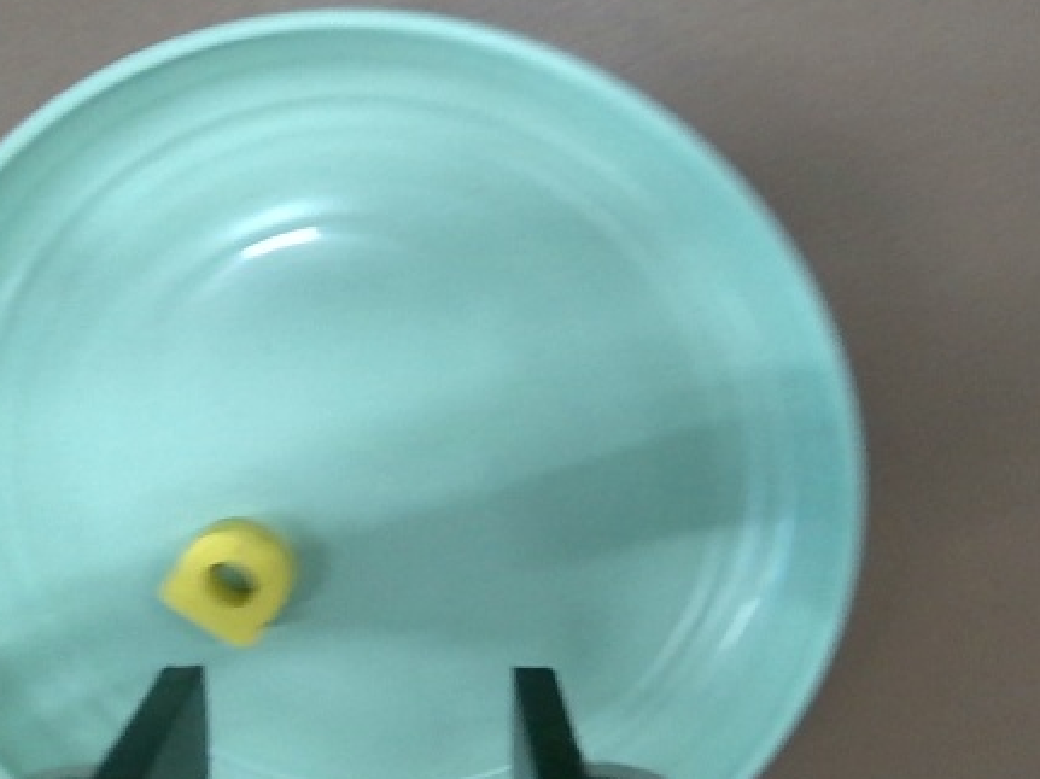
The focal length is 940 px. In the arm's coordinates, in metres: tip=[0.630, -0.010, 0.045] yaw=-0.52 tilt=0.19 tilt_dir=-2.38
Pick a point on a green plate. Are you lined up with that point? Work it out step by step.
Green plate: at (360, 254)
Spot straight below the gripper: (380, 581)
Offset right in the picture ≈ -0.002 m
Offset up in the picture ≈ 0.072 m
Picture right, in the arm's axes = (cos(yaw), sin(yaw)) = (cos(-0.52), sin(-0.52)) = (0.868, -0.497)
Picture up, in the arm's axes = (-sin(yaw), cos(yaw)) = (0.497, 0.868)
Move = offset right × picture right + offset up × picture up = -0.002 × (0.868, -0.497) + 0.072 × (0.497, 0.868) = (0.034, 0.063) m
Goal = tip + move = (0.630, -0.010) + (0.034, 0.063) = (0.664, 0.053) m
Length of the move = √(0.034² + 0.063²) = 0.072 m
Lined up (within 0.02 m)? 0.072 ≥ 0.02, so no
